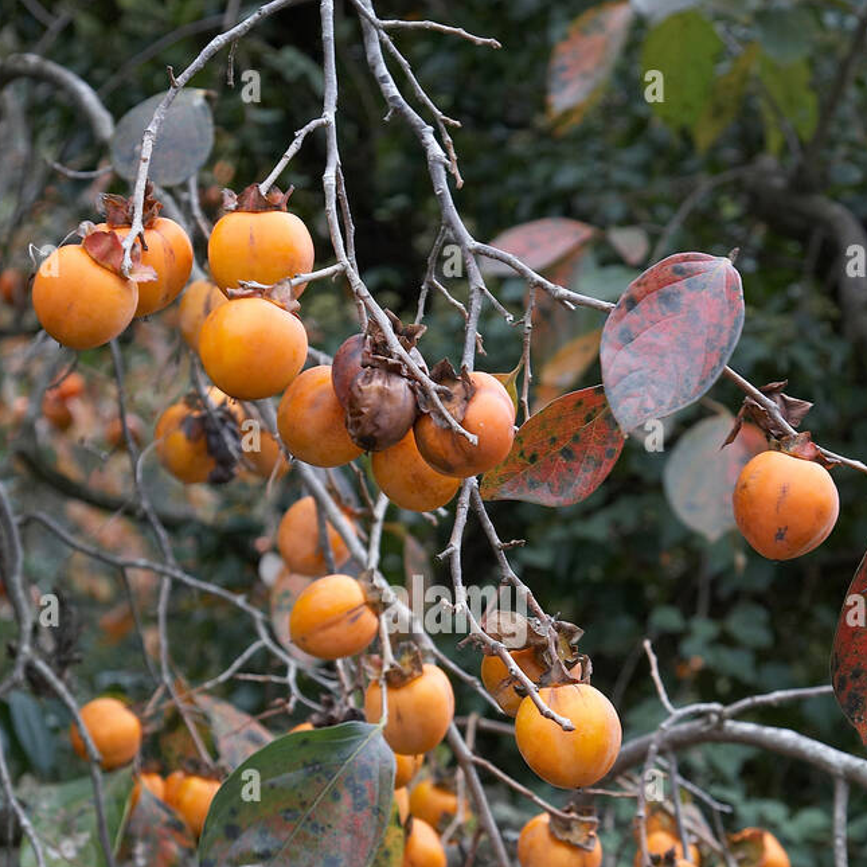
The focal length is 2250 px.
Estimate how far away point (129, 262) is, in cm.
94.3
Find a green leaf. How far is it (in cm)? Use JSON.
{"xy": [295, 831], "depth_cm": 104.6}
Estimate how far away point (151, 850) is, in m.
1.334
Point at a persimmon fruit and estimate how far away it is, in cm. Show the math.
Pixel: (574, 745)
Edges: (520, 709), (613, 760)
Span in pixels = √((613 − 520)² + (760 − 709)²) = 106 px
Physical span ≈ 4.5 cm
Depth = focal length × physical span / span in pixels = 2250 × 4.5 / 106 = 95.5 cm
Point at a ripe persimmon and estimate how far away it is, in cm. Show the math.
Pixel: (784, 503)
Edges: (753, 455), (812, 550)
Span in pixels = √((812 − 753)² + (550 − 455)²) = 112 px
Physical span ≈ 4.8 cm
Depth = focal length × physical span / span in pixels = 2250 × 4.8 / 112 = 96.4 cm
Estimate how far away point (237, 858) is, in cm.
104.4
